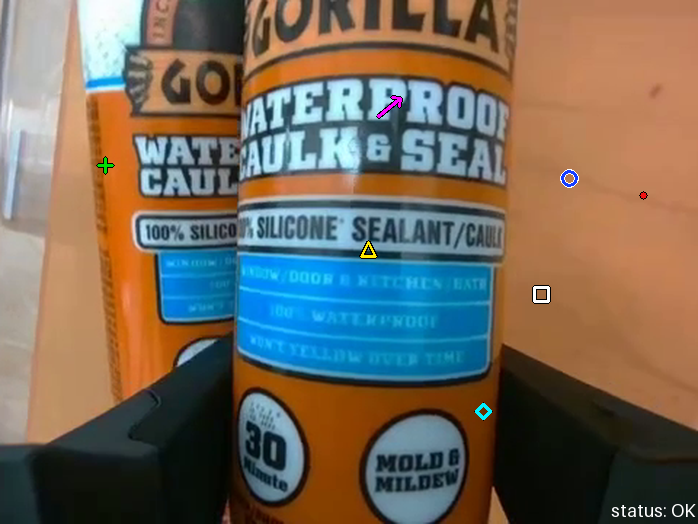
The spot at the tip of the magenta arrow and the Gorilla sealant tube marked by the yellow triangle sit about 2.2 cm from each other.
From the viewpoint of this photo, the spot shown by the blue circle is 14.1 cm away.
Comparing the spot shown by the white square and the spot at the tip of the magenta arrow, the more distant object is the spot shown by the white square.
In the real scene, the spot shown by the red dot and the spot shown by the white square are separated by 3.8 cm, point to point.
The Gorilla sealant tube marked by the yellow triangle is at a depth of 6.8 cm.
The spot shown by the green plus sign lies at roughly 9.4 cm from the camera.
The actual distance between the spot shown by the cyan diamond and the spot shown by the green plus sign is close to 8.6 cm.
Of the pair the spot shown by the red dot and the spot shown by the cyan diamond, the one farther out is the spot shown by the red dot.
